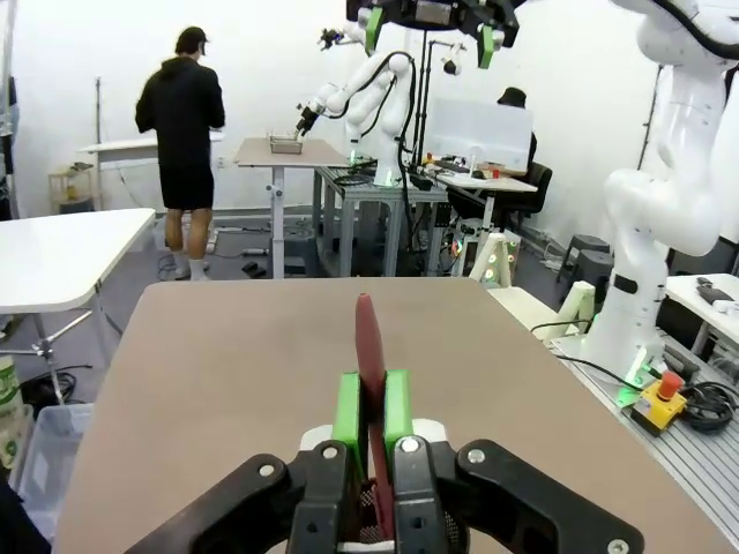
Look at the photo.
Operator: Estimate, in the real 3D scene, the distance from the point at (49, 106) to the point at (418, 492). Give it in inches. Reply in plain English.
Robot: The point at (49, 106) and the point at (418, 492) are 172.7 in apart.
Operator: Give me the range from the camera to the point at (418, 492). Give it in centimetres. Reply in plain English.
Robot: In camera coordinates, the point at (418, 492) has a depth of 9.2 cm.
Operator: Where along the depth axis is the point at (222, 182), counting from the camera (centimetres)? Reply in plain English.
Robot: The point at (222, 182) lies at roughly 375.0 cm from the camera.
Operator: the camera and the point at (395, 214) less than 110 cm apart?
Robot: No
